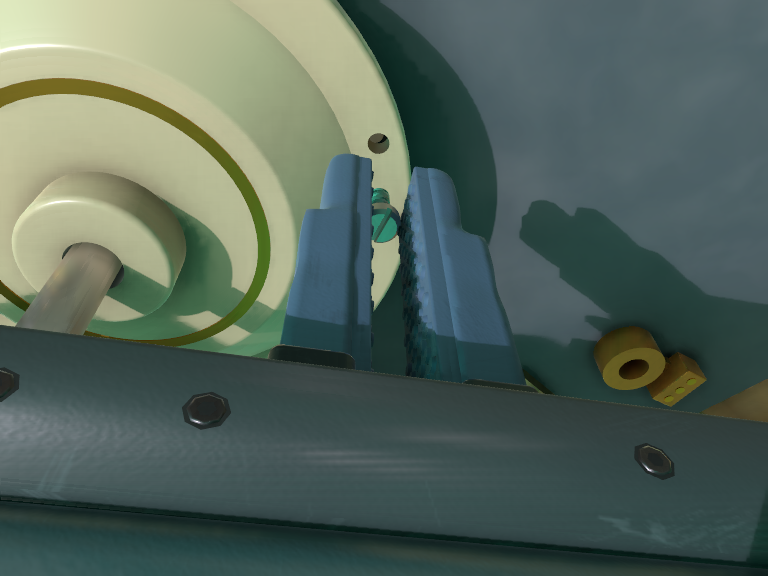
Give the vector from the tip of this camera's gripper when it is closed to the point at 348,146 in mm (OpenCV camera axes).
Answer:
(-12, -21, 34)

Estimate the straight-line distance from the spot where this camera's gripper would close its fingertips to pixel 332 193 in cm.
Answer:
2.7

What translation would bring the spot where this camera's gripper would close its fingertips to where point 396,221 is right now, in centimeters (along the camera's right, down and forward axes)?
(0.3, 0.7, 0.0)

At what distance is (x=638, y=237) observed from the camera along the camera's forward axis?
0.268 metres

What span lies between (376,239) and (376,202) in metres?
0.011

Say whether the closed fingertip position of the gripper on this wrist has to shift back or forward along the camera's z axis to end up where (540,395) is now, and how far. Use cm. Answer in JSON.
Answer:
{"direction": "back", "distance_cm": 8.0}

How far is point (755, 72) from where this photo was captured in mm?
221

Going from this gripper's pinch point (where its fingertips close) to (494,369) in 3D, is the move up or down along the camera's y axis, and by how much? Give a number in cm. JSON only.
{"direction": "down", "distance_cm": 3.7}

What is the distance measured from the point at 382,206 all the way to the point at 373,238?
1.0 centimetres

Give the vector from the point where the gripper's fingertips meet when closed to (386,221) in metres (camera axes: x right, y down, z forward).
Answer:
(0.000, 0.007, 0.001)

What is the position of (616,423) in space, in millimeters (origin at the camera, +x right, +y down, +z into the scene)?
(28, 16, 69)

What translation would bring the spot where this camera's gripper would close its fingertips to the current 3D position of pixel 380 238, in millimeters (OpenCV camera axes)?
(-1, 11, 3)

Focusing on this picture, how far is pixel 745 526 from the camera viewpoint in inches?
2.41

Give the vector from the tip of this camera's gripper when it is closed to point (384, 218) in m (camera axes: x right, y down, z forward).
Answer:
(0.000, 0.006, 0.001)

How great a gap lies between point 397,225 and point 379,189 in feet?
0.055

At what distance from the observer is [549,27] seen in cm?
20.9

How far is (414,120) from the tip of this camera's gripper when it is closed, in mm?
91

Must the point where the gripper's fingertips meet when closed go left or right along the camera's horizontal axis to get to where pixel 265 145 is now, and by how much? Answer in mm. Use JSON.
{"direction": "left", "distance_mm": 35}

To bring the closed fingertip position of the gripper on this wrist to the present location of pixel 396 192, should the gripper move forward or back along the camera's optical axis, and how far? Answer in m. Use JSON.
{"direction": "forward", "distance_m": 0.045}

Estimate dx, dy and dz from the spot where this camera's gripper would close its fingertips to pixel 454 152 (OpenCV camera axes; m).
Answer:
(0.029, -0.032, 0.088)
